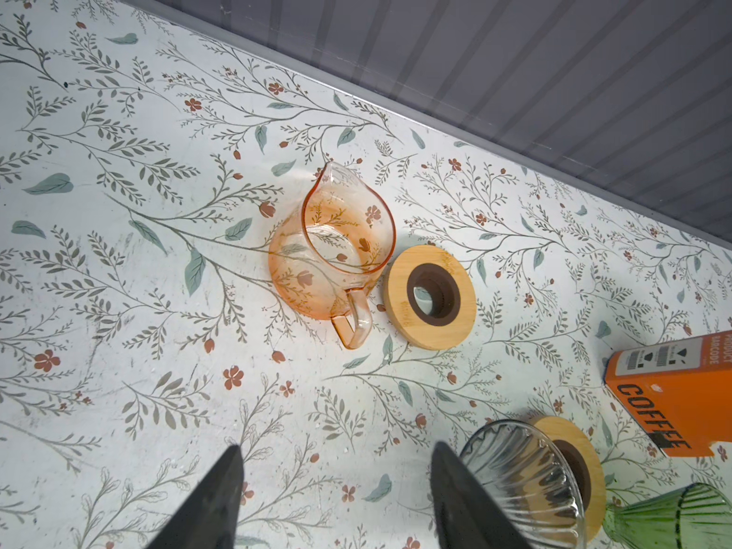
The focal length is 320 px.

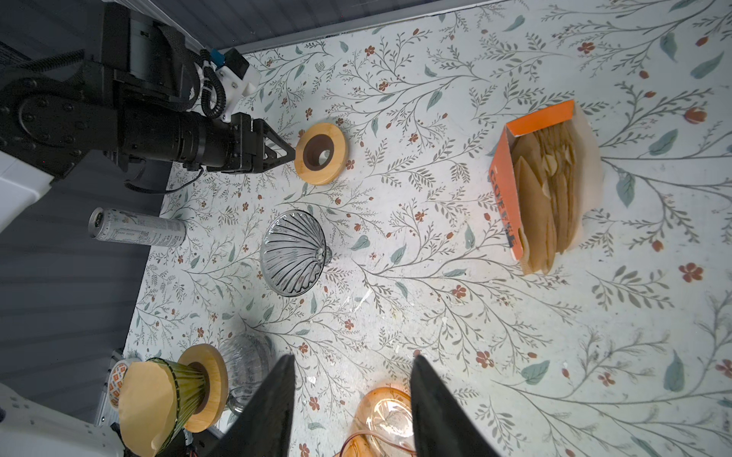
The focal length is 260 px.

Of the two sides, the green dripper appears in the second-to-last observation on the right.
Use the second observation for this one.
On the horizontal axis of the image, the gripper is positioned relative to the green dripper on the right.
